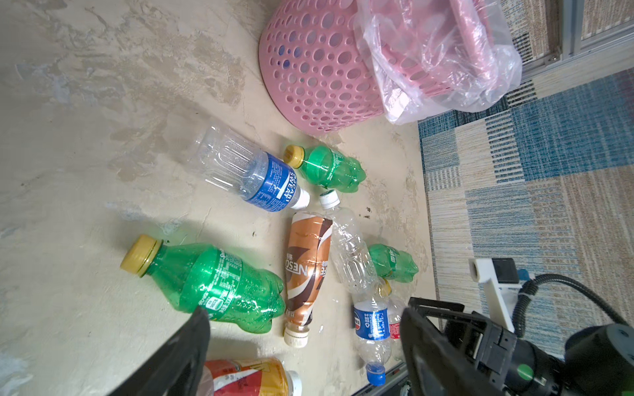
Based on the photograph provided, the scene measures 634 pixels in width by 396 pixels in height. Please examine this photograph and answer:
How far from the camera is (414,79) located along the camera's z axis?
228mm

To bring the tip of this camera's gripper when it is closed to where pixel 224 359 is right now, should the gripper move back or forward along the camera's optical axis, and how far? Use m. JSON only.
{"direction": "forward", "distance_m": 0.139}

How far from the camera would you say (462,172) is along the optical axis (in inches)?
28.80

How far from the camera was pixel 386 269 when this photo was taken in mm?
421

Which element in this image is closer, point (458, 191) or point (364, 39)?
point (364, 39)

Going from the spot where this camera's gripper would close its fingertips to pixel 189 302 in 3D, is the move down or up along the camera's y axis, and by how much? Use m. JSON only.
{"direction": "down", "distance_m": 0.038}

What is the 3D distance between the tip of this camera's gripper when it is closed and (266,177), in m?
0.18

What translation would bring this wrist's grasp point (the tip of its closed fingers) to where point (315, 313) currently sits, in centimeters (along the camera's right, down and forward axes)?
(1.7, 12.9, 25.5)

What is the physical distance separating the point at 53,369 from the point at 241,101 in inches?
12.05

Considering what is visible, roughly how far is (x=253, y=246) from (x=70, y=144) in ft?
0.66

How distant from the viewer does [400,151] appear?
66.1cm

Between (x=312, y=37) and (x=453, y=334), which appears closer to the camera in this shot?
(x=312, y=37)

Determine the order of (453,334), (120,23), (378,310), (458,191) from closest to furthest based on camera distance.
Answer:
(120,23), (453,334), (378,310), (458,191)

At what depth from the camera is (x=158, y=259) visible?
0.618ft

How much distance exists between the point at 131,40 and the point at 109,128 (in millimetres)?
98

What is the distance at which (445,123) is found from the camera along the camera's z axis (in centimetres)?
79.6

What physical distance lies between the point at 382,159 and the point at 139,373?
584 millimetres

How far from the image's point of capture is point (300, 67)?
291 mm

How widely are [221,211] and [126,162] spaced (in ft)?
0.34

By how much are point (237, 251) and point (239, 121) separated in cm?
16.6

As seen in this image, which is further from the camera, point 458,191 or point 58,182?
point 458,191

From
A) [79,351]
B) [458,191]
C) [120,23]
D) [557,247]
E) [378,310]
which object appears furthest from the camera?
[458,191]

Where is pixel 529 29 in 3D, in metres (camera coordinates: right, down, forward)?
(0.550, -0.369, 0.541)

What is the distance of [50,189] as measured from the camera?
0.596 feet

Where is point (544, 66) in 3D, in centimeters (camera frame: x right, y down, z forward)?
(65.8, -32.0, 60.9)

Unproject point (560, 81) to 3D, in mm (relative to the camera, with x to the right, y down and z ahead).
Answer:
(683, -274, 592)

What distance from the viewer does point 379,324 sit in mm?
369
